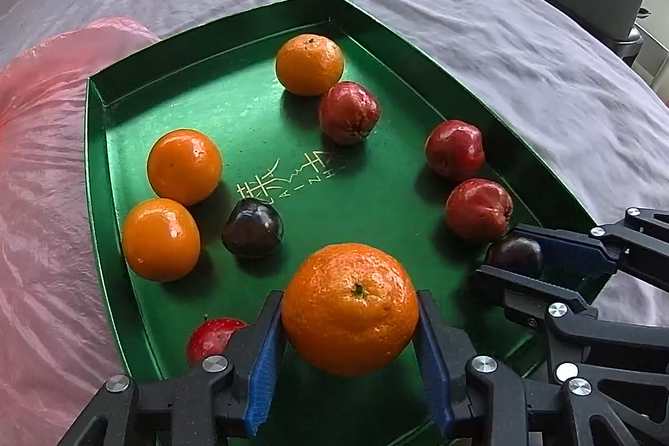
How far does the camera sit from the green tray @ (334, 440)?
approximately 5 inches
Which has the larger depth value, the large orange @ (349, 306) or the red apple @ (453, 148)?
the red apple
